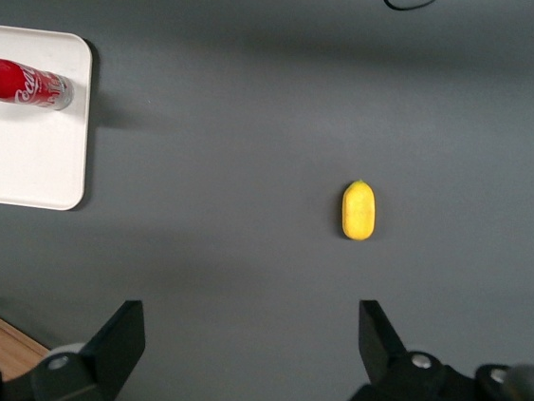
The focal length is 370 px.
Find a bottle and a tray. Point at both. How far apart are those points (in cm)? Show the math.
Bottle: at (7, 81), depth ~ 43.2 cm
Tray: at (24, 152), depth ~ 56.2 cm
Offset in the image plane ~ 10.0 cm
Depth offset = 56.2 - 43.2 = 13.0 cm
Distance = sqrt(offset in the image plane**2 + depth offset**2) = sqrt(10.0**2 + 13.0**2) = 16.4 cm
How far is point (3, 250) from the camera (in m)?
0.577
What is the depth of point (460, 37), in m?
0.541
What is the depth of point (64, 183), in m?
0.566
